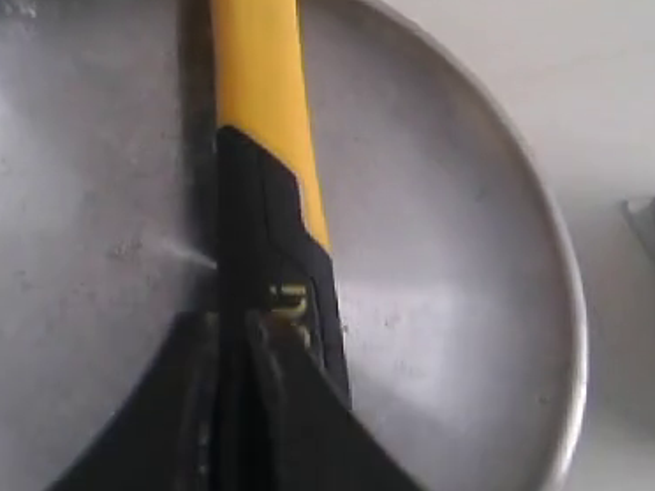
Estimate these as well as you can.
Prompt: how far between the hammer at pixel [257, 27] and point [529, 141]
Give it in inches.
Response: Roughly 4.2 inches in a straight line.

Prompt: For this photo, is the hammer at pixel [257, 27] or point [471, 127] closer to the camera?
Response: The closer one is the hammer at pixel [257, 27].

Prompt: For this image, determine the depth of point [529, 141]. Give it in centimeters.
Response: 28.6 centimeters, roughly.

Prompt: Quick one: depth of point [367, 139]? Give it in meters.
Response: The depth is 0.259 meters.

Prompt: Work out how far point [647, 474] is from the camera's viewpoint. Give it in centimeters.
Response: The camera is 25.8 centimeters from point [647, 474].

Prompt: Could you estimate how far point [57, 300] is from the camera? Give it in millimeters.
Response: Point [57, 300] sits about 215 millimeters away.

